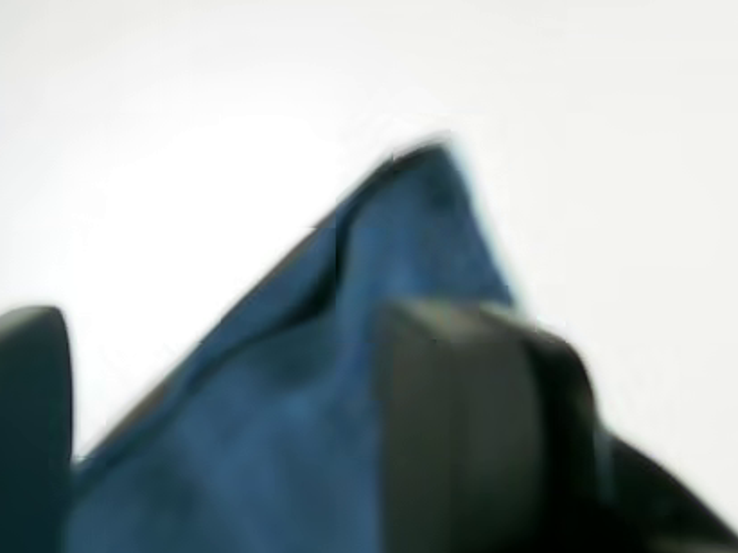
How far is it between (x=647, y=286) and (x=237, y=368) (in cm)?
16.7

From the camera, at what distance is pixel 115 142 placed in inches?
9.27

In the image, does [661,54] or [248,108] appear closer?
[248,108]

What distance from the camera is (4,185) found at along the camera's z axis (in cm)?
21.6

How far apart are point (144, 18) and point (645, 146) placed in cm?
19.0

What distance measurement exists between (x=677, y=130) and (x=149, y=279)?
220 mm

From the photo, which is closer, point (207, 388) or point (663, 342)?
point (207, 388)

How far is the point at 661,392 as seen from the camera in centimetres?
34.7

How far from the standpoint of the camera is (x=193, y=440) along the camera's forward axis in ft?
0.760

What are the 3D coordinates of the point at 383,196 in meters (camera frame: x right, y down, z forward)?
(0.003, -0.021, 0.285)

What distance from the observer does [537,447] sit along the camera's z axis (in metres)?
0.085

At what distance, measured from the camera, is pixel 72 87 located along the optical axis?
231mm

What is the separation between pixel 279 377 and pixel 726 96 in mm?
231

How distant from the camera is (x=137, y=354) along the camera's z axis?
0.747 ft

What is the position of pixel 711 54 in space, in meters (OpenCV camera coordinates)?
(0.123, -0.079, 0.394)

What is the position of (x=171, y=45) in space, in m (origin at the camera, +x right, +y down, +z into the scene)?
(-0.050, -0.057, 0.250)

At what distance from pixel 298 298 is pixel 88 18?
86mm

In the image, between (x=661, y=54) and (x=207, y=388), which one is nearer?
(x=207, y=388)

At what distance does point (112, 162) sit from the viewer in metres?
0.234

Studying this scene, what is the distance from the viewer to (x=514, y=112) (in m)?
0.323

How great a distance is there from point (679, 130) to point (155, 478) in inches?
9.45
